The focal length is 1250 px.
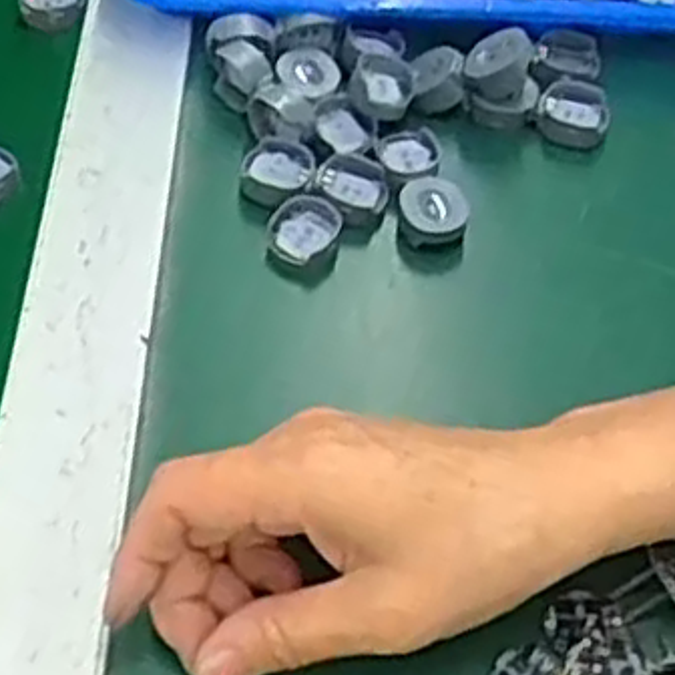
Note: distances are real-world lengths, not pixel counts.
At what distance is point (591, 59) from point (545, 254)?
0.360 ft

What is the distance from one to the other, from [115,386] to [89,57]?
0.560ft

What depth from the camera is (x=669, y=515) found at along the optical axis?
14.53 inches

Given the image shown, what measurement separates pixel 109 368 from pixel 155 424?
0.028m

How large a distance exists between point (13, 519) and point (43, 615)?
3.6cm

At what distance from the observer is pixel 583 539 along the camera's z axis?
359 millimetres

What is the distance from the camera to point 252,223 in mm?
485

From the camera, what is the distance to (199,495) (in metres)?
0.356

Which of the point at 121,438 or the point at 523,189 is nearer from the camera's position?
the point at 121,438

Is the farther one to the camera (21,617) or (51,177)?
(51,177)

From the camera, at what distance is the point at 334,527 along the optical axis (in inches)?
13.77

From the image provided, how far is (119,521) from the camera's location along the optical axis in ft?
1.368

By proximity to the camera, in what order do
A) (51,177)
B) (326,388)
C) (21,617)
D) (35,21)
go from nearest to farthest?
(21,617) < (326,388) < (51,177) < (35,21)

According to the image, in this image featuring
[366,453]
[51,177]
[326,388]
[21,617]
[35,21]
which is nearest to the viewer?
[366,453]

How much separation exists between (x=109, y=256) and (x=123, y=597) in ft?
0.505

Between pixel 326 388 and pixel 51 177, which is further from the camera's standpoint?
pixel 51 177

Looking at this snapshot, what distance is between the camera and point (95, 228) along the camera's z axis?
48.3 cm

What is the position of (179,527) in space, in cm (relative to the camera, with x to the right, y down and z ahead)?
(-4.5, 5.4, 36.3)

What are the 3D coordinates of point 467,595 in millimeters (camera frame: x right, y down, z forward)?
(35, 70, 353)

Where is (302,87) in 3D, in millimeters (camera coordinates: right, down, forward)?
(-14, -103, 508)

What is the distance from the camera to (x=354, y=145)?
50.3cm

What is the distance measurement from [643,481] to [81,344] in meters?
0.205

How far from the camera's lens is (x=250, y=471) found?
35.2 centimetres
